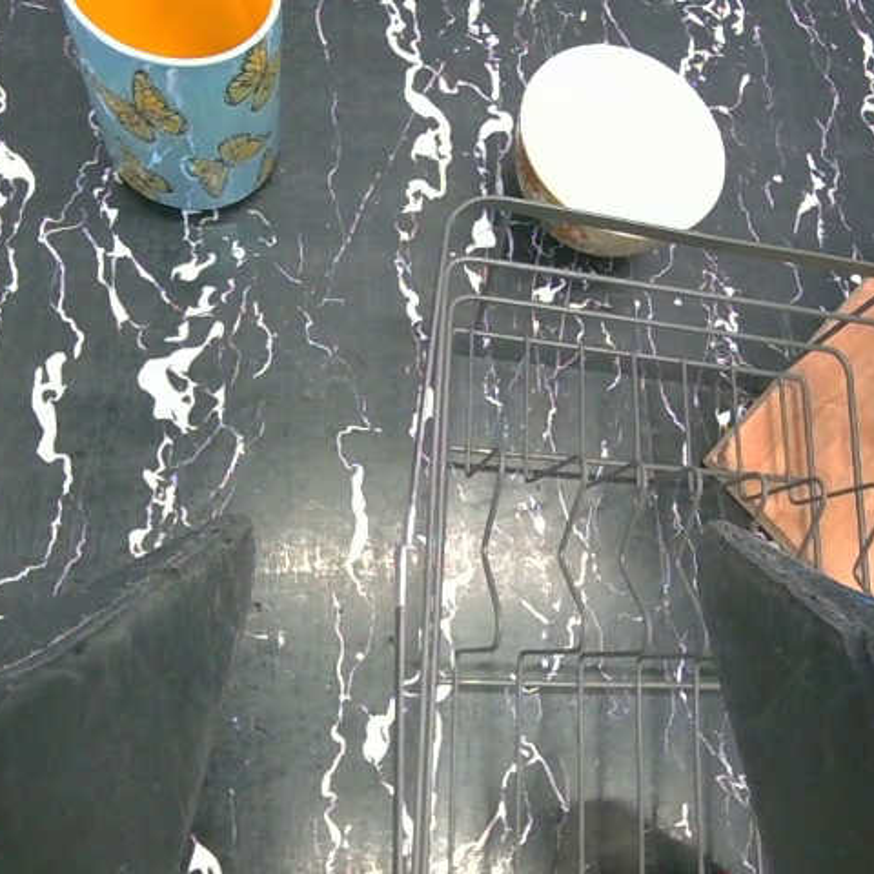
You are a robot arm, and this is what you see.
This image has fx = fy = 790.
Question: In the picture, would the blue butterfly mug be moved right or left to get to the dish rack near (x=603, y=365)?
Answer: Right

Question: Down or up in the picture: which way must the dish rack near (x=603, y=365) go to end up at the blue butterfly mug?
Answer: Up

